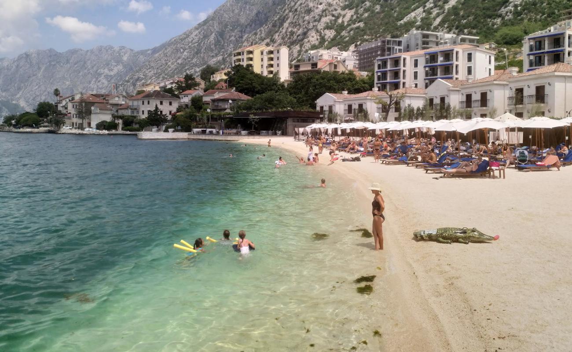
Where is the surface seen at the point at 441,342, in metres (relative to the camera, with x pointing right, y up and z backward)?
(1.87, -2.00, -5.14)

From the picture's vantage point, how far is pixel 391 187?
633 inches

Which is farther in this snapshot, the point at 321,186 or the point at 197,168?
the point at 197,168

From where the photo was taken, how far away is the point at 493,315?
543 cm

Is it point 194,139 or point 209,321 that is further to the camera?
point 194,139

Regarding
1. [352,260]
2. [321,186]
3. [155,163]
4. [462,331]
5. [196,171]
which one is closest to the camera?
[462,331]

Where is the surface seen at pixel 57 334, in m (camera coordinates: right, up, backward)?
(-3.30, -2.28, -6.19)

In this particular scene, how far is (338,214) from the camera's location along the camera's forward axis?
12.9 m

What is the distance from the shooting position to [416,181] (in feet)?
55.8

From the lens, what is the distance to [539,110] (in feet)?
112

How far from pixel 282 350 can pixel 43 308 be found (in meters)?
4.25

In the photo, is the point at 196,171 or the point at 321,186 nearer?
the point at 321,186

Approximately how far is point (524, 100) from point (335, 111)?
30.1 meters

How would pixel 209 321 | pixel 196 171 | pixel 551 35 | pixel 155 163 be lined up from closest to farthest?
pixel 209 321
pixel 196 171
pixel 155 163
pixel 551 35

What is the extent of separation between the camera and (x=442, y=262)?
7641 millimetres

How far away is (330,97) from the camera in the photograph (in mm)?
65562

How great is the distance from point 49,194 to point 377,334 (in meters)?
17.8

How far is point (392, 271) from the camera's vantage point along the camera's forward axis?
304 inches

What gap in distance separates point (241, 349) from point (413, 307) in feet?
8.32

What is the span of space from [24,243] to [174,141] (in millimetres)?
62417

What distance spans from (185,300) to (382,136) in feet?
121

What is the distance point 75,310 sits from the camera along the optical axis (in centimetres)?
695

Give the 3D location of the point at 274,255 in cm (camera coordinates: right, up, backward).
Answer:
(-24, -172, -930)
